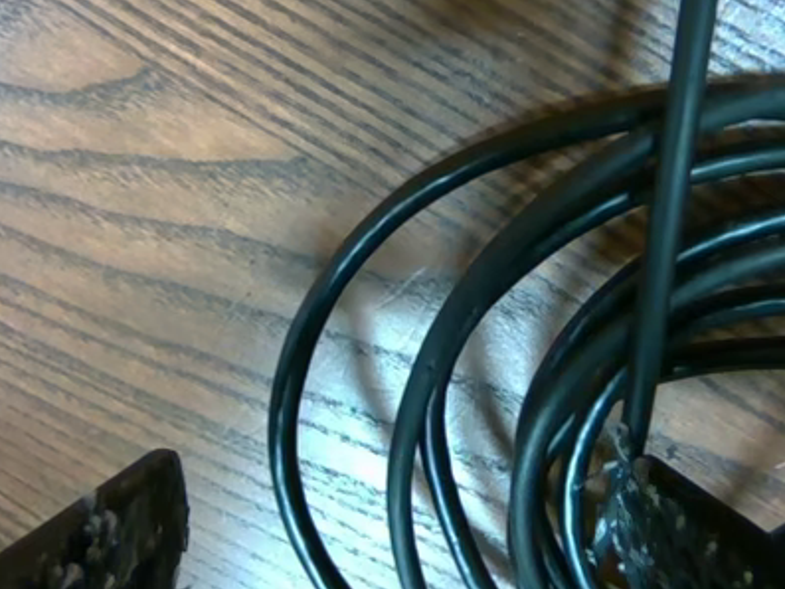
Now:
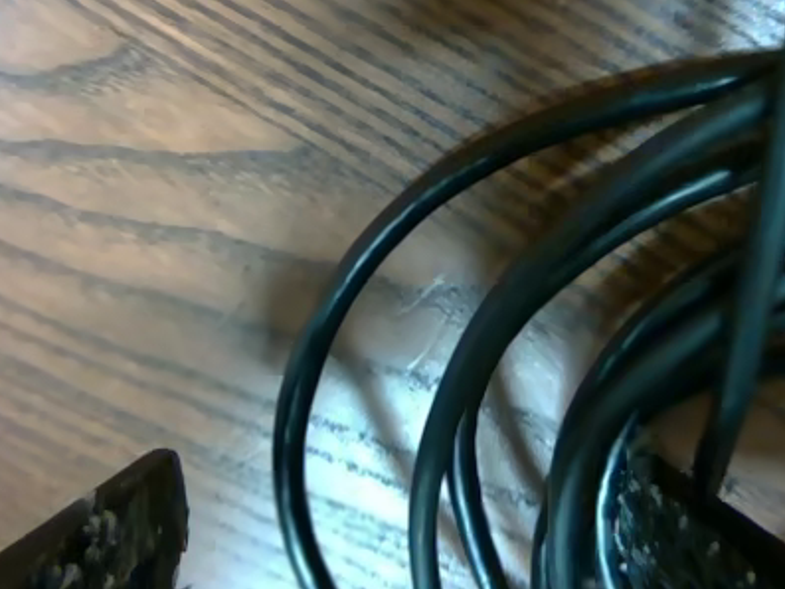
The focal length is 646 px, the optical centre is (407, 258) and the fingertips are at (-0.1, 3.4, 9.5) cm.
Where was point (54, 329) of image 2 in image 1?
[79, 316]
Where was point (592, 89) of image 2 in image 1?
[551, 112]
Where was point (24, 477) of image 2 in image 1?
[51, 451]
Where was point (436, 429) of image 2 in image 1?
[408, 411]
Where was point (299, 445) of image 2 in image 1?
[292, 427]
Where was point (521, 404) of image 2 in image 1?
[492, 380]
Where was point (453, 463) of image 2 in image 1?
[425, 438]
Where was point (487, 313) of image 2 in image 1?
[451, 307]
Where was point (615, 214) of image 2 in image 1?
[554, 224]
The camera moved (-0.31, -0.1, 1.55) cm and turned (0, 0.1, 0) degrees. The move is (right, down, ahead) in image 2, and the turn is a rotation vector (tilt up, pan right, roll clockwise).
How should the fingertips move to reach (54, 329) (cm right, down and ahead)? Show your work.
Match in image 1: (79, 316)
Lens distortion: small
With the camera's turn undone = (79, 316) rotated by (0, -0.1, 0) degrees = (78, 316)
Shift in x = 78 - 54 = 24 px
Pixels from centre = 78 - 407 = -329 px
Depth = (focal length * move right - pixels from centre * move ahead) / shift = (646 * (-0.31) - (-329) * 1.55) / 24 = (-200.26 - (-509.95)) / 24 = 309.69 / 24 = 12.9 cm
Right of the camera = (x - centre x) * depth / focal length = (54 - 407) * 12.9 / 646 = -7.0 cm
Down from the camera = (y - centre y) * depth / focal length = (329 - 258) * 12.9 / 646 = 1.4 cm
Offset = (right, down, depth) - fingertips = (-7.0, 1.4, 12.9) - (-0.1, 3.4, 9.5) = (-6.9, -2.0, 3.4) cm
Would the fingertips close on that exact spot? no
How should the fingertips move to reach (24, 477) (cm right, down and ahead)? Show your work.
Match in image 1: (51, 451)
Lens distortion: small
With the camera's turn undone = (51, 451) rotated by (0, -0.1, 0) degrees = (50, 451)
Shift in x = 50 - 24 = 26 px
Pixels from centre = 50 - 407 = -357 px
Depth = (focal length * move right - pixels from centre * move ahead) / shift = (646 * (-0.31) - (-357) * 1.55) / 26 = (-200.26 - (-553.35)) / 26 = 353.09 / 26 = 13.6 cm
Right of the camera ≈ -8.2 cm
Down from the camera ≈ 4.7 cm
Offset = (right, down, depth) - fingertips = (-8.2, 4.7, 13.6) - (-0.1, 3.4, 9.5) = (-8.1, 1.3, 4.1) cm
Would the fingertips close on that exact spot? no
